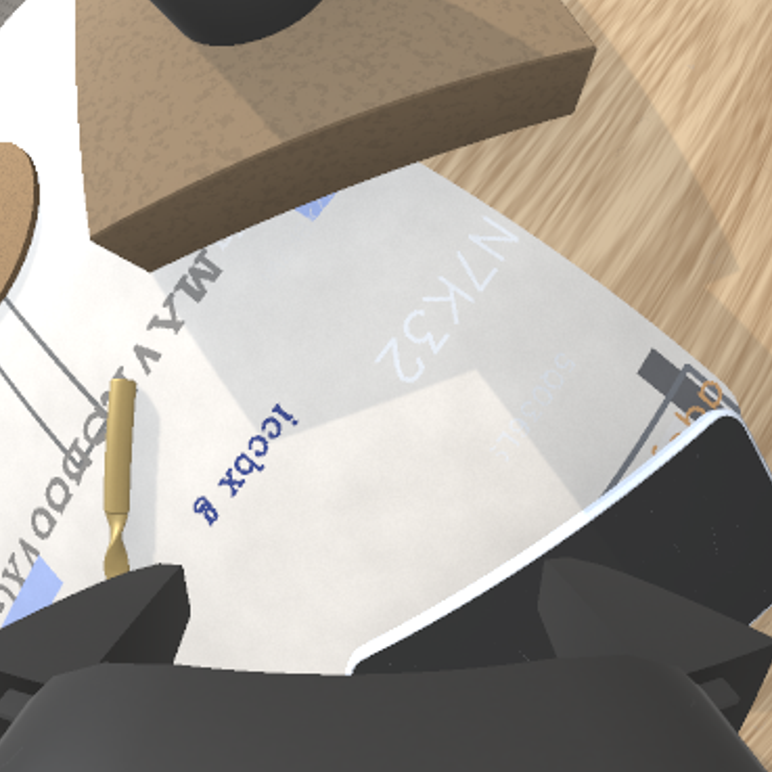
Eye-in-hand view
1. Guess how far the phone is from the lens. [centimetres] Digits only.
12.6
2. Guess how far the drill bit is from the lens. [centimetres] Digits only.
15.1
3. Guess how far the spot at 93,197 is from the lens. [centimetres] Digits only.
13.3
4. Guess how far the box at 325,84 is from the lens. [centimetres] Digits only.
12.6
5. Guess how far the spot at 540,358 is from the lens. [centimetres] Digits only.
14.5
